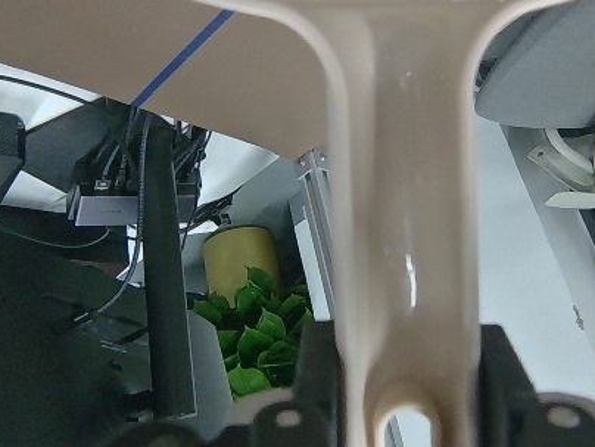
When you look at this photo, can you tell me which of the two, the point at (357, 245) or the point at (86, 269), is positioned farther away from the camera that took it?
the point at (86, 269)
When you look at this photo, can you tell me which of the two, the point at (589, 182) or the point at (419, 241), is positioned farther away from the camera that took it?
the point at (589, 182)
Find the distance between the point at (469, 320) and the point at (402, 37).
0.061 m
What's the z-distance of the point at (402, 37) from the camera?
0.143 m
Work out how far the point at (455, 40) is from the camera's viewpoint.
0.141 m
Compute the depth of the point at (469, 320) in camera coordinates.
0.140 m
